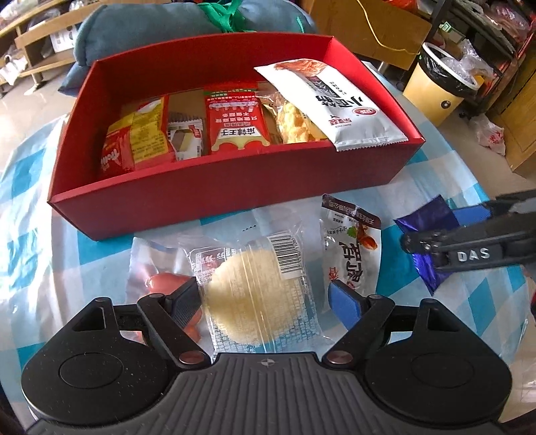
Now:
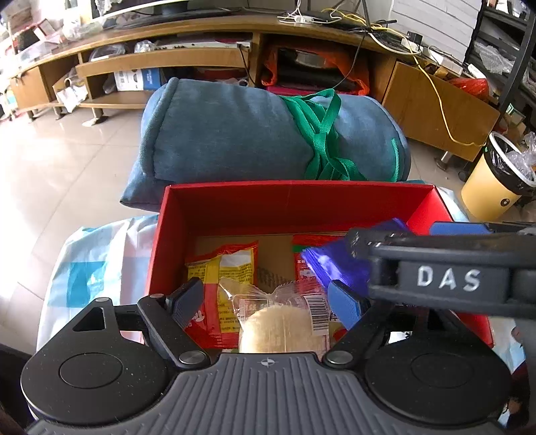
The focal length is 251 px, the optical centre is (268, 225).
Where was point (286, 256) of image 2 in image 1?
[198, 101]
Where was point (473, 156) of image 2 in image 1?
[408, 64]
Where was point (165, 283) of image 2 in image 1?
[88, 121]
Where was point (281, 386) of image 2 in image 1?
on the gripper
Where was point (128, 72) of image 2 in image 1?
[63, 31]
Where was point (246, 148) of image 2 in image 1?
[160, 29]
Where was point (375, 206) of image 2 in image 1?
[276, 54]
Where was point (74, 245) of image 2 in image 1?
[20, 148]
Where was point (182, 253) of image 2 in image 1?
[106, 110]
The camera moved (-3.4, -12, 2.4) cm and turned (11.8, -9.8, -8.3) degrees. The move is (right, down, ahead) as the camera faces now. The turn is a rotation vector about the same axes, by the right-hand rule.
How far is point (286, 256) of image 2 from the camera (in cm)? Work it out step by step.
In image 1: (198, 101)
Lens distortion: too large to triangulate
Depth by eye ≈ 25.2 cm
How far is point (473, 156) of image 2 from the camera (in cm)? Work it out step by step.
In image 1: (408, 64)
Lens distortion: too large to triangulate
Depth by eye ≈ 64.8 cm
